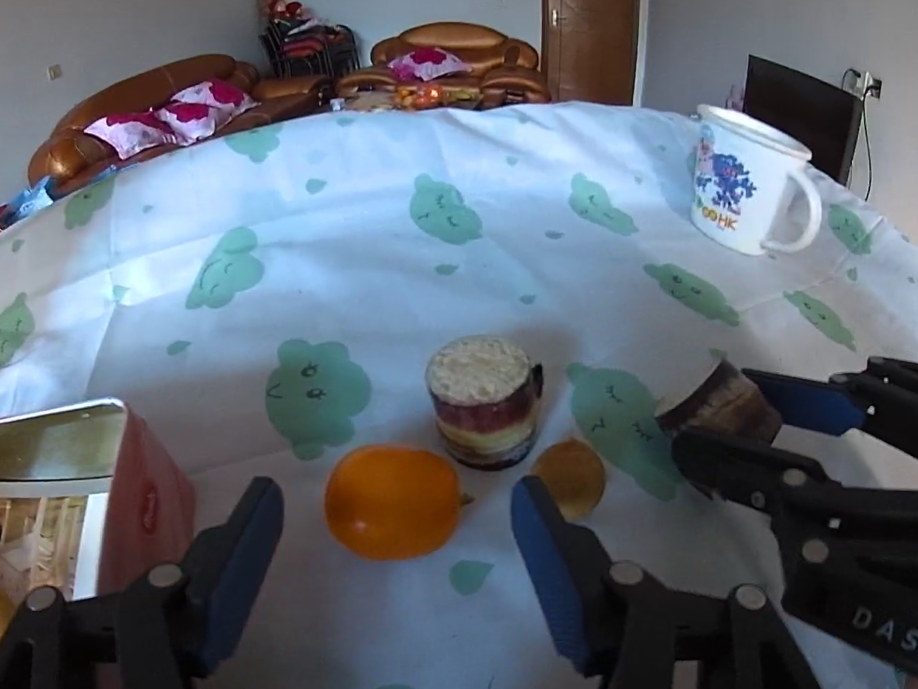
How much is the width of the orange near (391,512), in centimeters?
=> 4.0 cm.
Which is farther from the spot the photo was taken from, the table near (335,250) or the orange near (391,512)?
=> The table.
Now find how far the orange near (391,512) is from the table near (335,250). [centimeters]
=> 18.6 cm.
